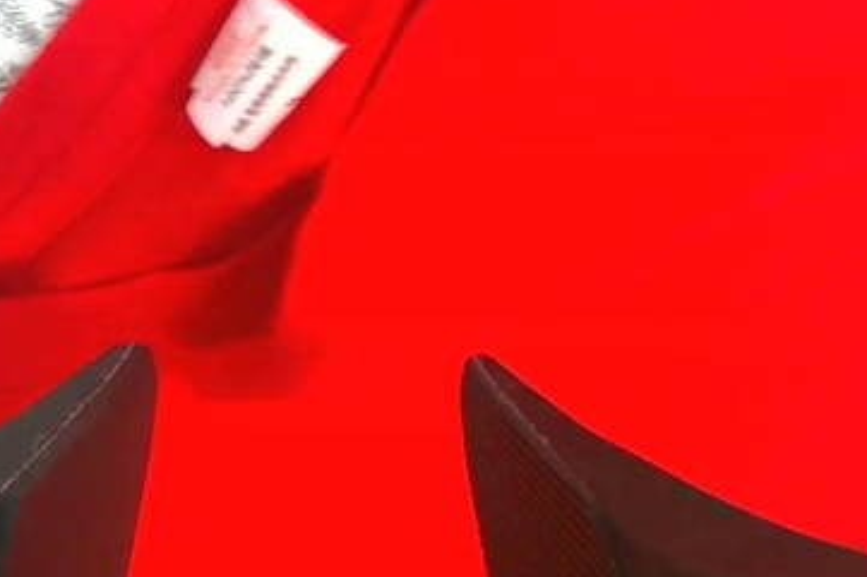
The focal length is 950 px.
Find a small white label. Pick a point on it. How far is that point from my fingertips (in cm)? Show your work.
Where the fingertips would meet: at (299, 373), depth ≈ 14.9 cm
Small white label: at (262, 63), depth ≈ 15.9 cm
Ahead = object depth - fingertip depth = 15.9 - 14.9 = 1.0 cm
Right of the fingertips ≈ -0.6 cm
Down from the fingertips ≈ -5.1 cm
Straight-line distance = √(ahead² + right² + down²) = √(1.0² + (-0.6)² + (-5.1)²) = 5.2 cm
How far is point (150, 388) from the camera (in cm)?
15.1
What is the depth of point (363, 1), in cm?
17.7
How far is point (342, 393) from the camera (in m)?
0.21
